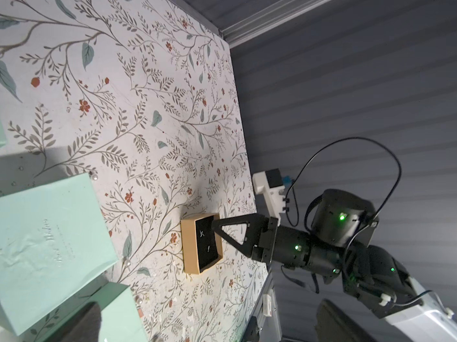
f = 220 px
What distance is the mint-green box lid located at (33, 237) from the robot's fingertips? In millimetres, please.

around 154 millimeters

